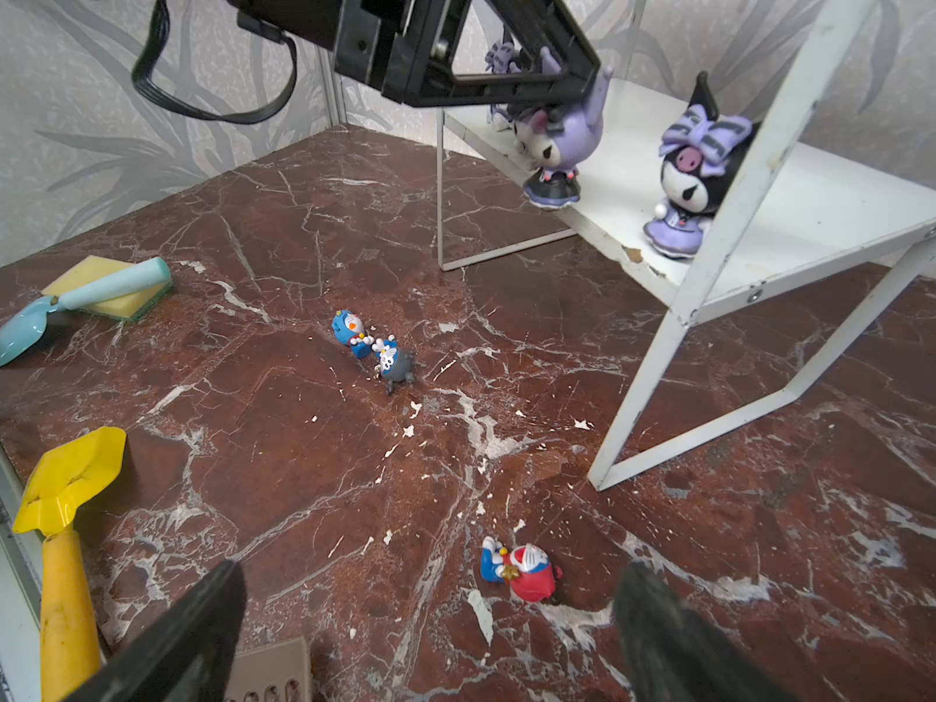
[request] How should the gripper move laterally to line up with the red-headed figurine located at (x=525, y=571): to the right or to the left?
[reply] Right
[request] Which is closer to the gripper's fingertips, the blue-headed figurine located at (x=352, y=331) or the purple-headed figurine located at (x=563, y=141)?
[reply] The purple-headed figurine
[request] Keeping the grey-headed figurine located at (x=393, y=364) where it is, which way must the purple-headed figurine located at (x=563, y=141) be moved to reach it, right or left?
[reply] Left
